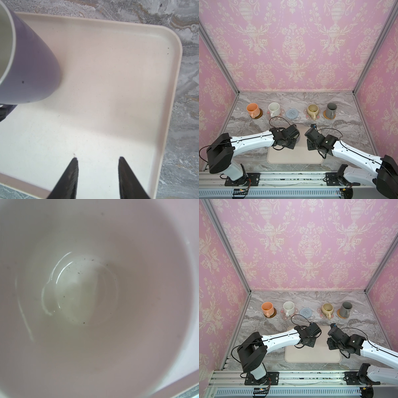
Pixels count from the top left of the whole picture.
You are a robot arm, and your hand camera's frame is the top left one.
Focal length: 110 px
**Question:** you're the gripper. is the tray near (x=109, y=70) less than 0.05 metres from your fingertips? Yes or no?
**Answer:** No

